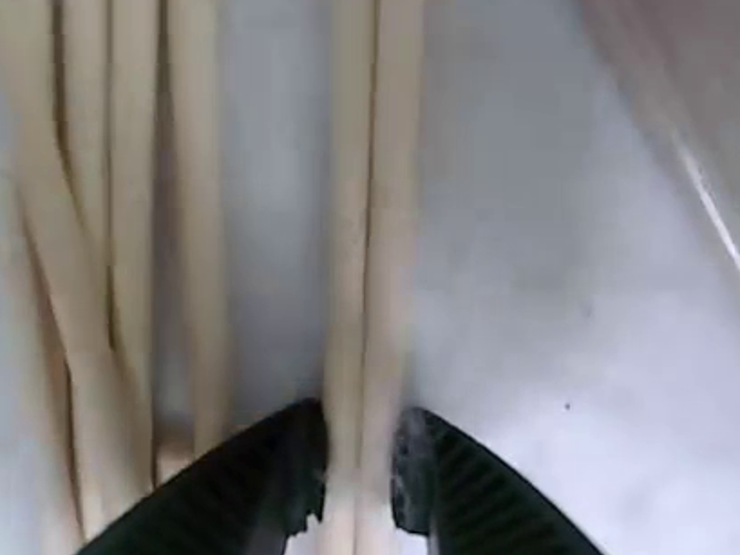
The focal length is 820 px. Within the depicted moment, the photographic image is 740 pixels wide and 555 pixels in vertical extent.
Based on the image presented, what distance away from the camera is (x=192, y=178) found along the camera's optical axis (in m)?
0.133

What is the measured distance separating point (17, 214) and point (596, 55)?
0.321 ft

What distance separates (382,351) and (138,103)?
0.056 meters

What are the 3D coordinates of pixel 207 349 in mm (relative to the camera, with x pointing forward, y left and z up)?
(142, 28, -13)

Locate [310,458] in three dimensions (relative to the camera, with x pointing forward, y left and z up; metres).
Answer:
(0.125, 0.009, -0.028)

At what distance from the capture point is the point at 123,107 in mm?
128

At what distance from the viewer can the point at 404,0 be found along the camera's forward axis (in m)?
0.125

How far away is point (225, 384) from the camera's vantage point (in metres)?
0.145

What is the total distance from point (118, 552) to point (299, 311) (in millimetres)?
59

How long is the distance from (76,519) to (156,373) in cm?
2.9

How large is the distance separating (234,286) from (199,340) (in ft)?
0.036

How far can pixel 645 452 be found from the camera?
6.15 inches

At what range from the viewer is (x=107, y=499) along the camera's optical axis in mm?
138

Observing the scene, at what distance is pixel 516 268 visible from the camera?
0.143 metres

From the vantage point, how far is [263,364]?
148 millimetres

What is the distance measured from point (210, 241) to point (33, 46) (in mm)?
40

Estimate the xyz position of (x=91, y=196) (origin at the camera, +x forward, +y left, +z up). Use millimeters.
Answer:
(132, 45, 13)

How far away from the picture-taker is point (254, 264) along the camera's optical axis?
14.2cm
